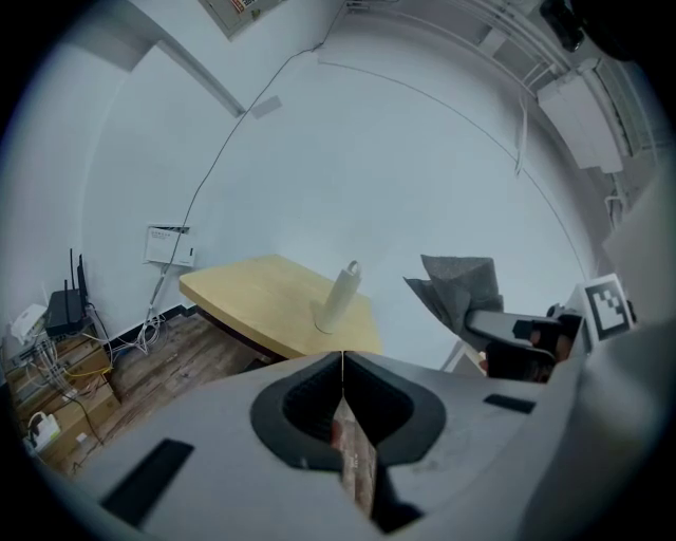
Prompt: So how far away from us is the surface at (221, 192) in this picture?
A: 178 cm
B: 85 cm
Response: B

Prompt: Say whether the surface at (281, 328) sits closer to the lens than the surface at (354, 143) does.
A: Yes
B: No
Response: A

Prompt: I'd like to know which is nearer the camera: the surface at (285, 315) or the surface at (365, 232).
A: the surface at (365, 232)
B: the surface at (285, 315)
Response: B

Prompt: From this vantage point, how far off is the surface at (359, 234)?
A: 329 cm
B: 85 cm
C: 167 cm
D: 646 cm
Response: B

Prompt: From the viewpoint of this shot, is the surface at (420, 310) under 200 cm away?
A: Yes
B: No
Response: A

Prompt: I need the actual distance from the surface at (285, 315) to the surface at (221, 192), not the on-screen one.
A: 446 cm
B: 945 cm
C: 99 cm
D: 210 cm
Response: C

